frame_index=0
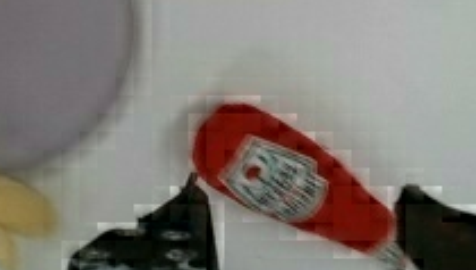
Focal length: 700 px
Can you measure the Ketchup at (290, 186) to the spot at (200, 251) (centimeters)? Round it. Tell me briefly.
I'd say 44cm.

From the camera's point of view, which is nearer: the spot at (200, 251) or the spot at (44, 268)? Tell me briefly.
The spot at (200, 251).

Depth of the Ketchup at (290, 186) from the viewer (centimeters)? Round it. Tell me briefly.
Looks like 56cm.

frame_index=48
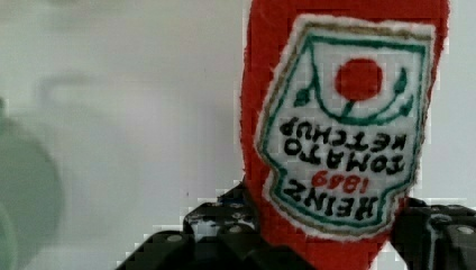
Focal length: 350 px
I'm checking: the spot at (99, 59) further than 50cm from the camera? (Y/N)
N

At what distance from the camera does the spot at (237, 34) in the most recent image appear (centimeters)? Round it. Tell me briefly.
Roughly 28cm.

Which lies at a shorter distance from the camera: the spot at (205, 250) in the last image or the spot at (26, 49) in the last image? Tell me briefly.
The spot at (205, 250) in the last image is closer.

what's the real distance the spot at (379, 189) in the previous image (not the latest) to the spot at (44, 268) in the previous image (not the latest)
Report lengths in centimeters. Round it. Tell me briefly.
About 28cm apart.

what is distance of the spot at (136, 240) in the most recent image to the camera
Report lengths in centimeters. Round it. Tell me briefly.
26cm.

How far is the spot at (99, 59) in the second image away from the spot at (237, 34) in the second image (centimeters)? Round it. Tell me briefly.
Roughly 11cm.

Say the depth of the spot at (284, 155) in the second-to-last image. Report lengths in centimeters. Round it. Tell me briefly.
56cm, roughly.

